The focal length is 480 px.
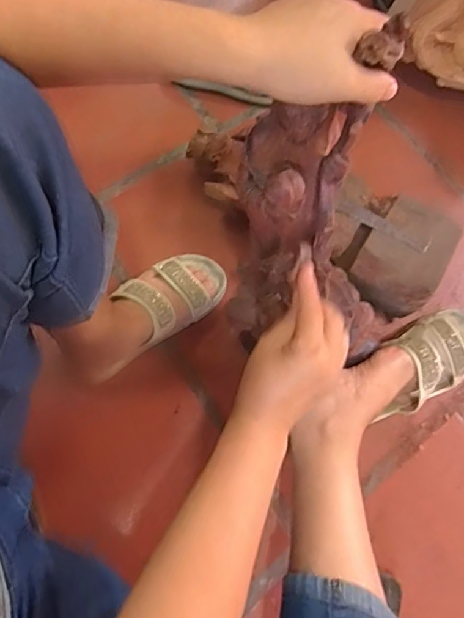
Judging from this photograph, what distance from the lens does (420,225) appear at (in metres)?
0.625

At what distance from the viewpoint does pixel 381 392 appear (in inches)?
22.20

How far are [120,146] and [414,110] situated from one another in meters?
0.489

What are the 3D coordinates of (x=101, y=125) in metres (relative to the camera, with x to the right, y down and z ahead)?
(-0.194, -0.274, 0.665)

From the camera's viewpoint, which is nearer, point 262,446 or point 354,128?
point 354,128

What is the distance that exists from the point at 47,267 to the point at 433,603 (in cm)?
58.8

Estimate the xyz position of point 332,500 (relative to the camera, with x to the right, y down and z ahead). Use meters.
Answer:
(0.097, 0.181, 0.513)

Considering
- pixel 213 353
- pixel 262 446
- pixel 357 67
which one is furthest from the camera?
pixel 213 353

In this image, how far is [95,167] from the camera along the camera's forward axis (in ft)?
2.233

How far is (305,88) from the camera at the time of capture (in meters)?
0.277

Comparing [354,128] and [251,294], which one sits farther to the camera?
[251,294]

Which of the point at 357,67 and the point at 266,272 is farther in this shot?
the point at 266,272

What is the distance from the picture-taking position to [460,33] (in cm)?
66.2

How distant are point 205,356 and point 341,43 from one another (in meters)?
0.451

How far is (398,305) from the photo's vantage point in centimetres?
61.5

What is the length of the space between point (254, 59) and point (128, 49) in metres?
0.072

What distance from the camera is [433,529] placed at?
630mm

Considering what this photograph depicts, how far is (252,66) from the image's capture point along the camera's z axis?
0.261 m

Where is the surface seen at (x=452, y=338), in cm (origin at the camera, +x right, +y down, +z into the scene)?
(27.8, 3.1, 63.5)

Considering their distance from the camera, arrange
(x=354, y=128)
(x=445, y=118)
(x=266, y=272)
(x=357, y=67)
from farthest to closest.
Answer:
(x=445, y=118)
(x=266, y=272)
(x=354, y=128)
(x=357, y=67)

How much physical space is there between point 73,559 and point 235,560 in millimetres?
176

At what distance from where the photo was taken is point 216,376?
64.8 centimetres

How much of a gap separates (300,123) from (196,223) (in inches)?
14.75
